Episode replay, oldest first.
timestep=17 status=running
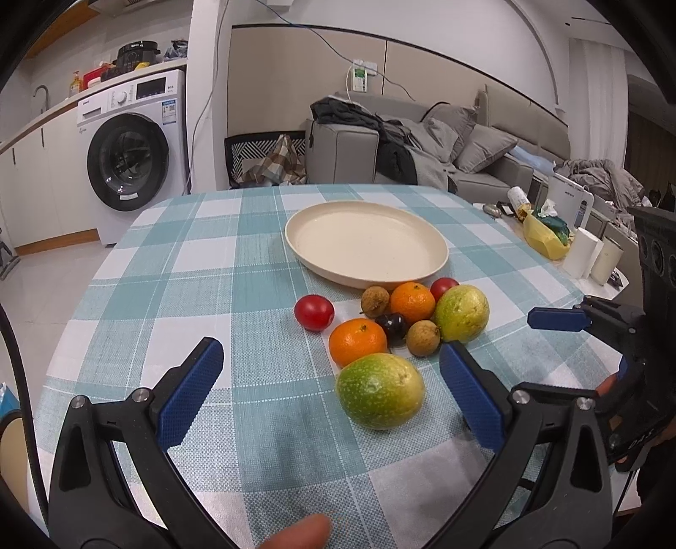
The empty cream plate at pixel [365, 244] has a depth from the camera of thirty-three centimetres.
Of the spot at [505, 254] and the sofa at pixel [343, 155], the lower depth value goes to the spot at [505, 254].
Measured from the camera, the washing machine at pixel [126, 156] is ninety-nine centimetres away.
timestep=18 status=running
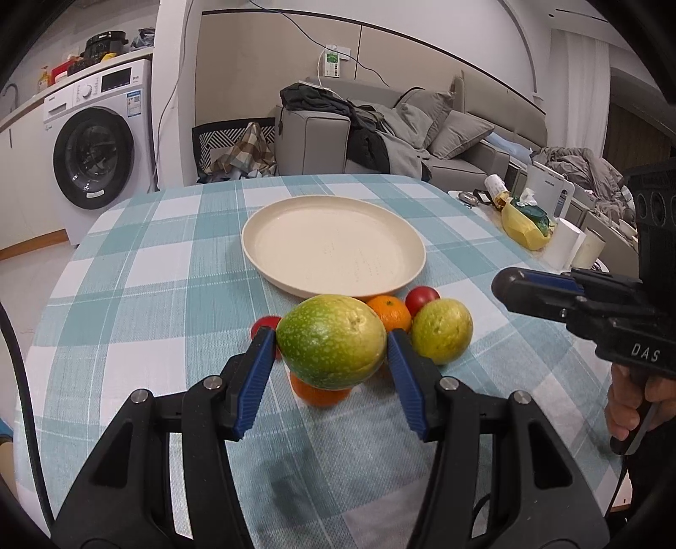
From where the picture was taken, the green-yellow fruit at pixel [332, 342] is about ten centimetres away.
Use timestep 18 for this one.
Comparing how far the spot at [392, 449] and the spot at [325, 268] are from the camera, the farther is the spot at [325, 268].
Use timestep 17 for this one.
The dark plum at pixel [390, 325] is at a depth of nineteen centimetres.
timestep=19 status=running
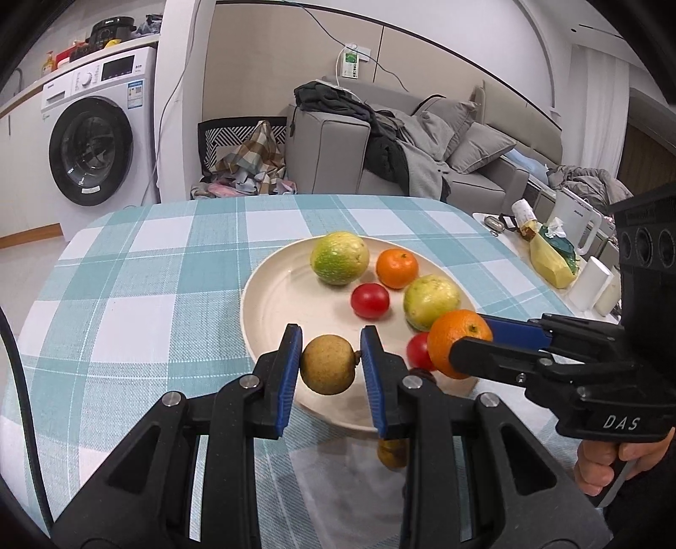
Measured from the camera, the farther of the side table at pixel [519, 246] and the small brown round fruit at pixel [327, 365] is the side table.
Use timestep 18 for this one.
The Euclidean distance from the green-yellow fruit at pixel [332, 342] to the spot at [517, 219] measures seventy centimetres.
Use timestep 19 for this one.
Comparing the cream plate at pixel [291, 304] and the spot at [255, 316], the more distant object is the cream plate at pixel [291, 304].
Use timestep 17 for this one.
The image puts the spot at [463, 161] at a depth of one hundred thirty-three centimetres.
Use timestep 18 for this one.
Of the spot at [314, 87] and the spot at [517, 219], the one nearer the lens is the spot at [517, 219].
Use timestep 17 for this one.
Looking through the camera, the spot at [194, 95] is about eighty-five centimetres away.
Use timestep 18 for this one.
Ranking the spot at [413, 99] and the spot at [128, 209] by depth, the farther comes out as the spot at [413, 99].
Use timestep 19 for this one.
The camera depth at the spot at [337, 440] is thirteen centimetres.
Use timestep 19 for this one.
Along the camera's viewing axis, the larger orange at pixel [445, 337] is twelve centimetres out.
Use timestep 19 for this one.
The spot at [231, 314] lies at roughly twenty centimetres from the camera.
